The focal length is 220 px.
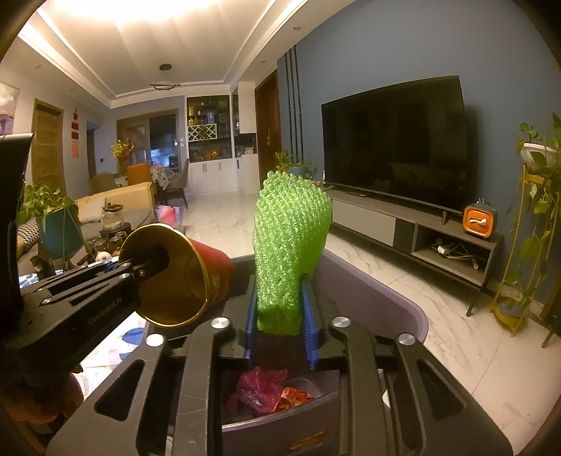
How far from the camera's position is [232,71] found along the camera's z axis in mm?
3351

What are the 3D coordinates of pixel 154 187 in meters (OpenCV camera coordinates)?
(-1.837, -0.621, 2.730)

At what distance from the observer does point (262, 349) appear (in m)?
0.33

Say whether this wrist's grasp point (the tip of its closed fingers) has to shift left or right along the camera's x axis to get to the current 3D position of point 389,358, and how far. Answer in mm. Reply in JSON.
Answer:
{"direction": "right", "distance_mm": 39}

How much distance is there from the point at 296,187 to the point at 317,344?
114 mm

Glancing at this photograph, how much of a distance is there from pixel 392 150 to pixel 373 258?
792 millimetres

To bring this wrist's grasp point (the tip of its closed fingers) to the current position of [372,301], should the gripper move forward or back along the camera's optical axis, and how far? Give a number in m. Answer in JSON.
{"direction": "forward", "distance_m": 0.069}

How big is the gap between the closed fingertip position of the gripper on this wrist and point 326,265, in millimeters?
164

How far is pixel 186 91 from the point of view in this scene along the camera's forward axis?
12.327 feet

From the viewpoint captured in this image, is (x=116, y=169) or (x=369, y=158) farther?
(x=116, y=169)

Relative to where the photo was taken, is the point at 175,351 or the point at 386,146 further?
the point at 386,146

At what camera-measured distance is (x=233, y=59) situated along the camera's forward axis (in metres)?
2.90

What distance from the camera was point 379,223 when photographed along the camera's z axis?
129.4cm

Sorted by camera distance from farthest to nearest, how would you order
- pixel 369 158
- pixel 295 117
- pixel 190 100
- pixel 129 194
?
pixel 190 100
pixel 295 117
pixel 129 194
pixel 369 158

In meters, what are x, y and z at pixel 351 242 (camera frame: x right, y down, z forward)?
(0.599, 0.103, 1.758)

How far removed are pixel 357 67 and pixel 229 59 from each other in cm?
259.6

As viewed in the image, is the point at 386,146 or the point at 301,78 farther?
the point at 301,78

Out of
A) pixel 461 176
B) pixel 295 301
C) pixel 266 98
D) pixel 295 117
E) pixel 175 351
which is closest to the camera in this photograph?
pixel 175 351

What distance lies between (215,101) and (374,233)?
15.135 ft

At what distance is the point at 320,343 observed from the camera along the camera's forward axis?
0.07m

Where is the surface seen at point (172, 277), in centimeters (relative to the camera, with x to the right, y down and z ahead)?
(-8.9, 3.9, 16.1)

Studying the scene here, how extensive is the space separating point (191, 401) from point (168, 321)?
0.328 ft

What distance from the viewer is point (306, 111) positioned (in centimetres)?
243.3

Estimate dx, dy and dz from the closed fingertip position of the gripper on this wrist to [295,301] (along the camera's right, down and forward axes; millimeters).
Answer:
(7, 0, -22)

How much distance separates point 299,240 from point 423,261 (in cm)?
116.9

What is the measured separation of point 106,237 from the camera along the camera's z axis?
2.484 feet

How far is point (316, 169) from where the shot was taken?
254.7cm
